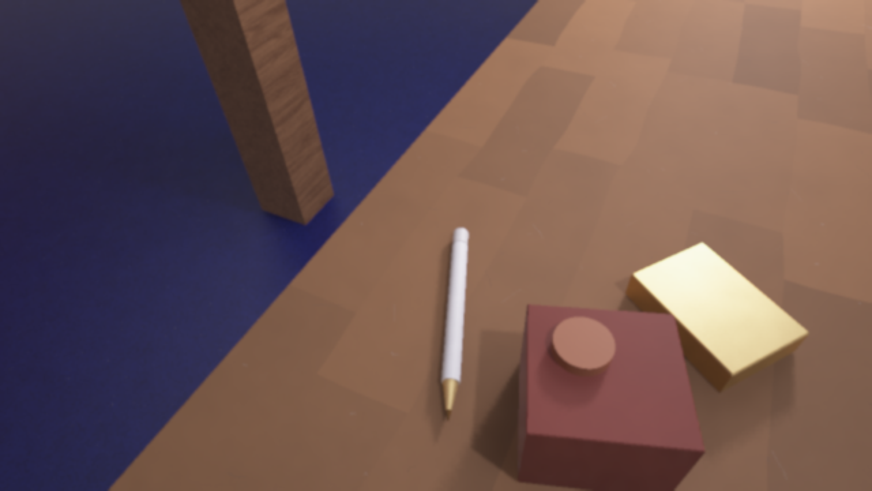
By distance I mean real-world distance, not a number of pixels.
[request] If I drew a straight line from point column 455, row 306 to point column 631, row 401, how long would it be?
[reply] ~111 millimeters
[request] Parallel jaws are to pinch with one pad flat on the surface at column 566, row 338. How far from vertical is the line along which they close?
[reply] ~0 deg
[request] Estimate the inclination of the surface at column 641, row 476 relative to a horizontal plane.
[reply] ~90 deg
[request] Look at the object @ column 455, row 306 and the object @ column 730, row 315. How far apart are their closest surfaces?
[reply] ~92 millimeters
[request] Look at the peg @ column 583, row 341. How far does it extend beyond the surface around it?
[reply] ~6 millimeters
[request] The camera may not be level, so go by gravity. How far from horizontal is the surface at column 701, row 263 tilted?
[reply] ~0 deg
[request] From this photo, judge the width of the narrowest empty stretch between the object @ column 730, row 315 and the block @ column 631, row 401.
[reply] ~24 millimeters
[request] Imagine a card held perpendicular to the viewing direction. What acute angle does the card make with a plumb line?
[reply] ~46 deg
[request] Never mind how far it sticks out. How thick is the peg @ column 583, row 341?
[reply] ~25 millimeters
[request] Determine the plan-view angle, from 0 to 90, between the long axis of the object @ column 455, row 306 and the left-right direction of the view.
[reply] ~85 deg
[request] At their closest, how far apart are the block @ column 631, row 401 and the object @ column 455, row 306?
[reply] ~30 millimeters
